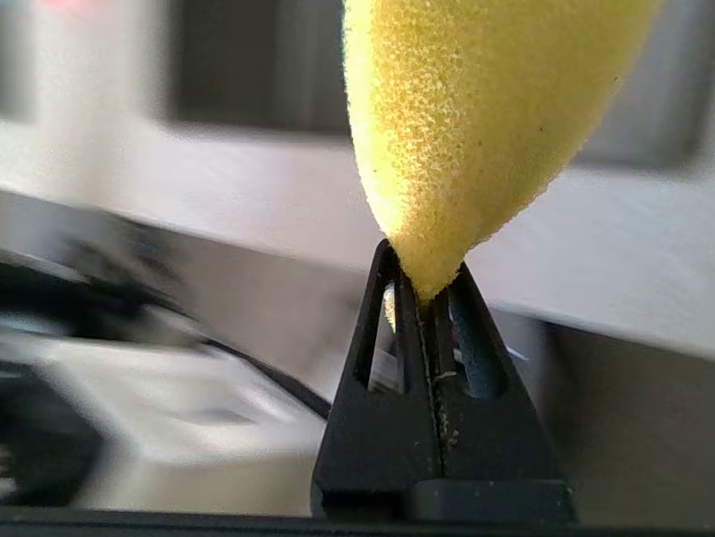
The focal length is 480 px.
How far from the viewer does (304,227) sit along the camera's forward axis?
1.441ft

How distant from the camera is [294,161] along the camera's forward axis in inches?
17.18

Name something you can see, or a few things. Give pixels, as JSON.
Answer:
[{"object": "sponge", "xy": [474, 112]}]

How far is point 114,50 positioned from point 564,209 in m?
0.51

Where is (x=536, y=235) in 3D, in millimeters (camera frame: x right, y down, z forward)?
(125, -23, 331)

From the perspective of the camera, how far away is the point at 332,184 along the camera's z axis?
419 mm

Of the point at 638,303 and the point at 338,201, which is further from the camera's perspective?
the point at 338,201

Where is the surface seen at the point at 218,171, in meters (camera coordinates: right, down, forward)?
(-0.139, -0.097, 0.482)

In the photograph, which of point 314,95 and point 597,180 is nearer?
point 597,180

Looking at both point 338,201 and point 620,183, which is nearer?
point 620,183

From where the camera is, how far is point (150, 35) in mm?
506

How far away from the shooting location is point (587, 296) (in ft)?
1.04

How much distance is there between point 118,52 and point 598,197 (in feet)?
1.70

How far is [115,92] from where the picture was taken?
1.786ft

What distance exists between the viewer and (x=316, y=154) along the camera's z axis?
1.390 ft

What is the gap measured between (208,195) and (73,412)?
27.2 cm

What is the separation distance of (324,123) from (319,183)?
0.06 metres

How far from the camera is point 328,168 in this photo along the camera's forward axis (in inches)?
16.51
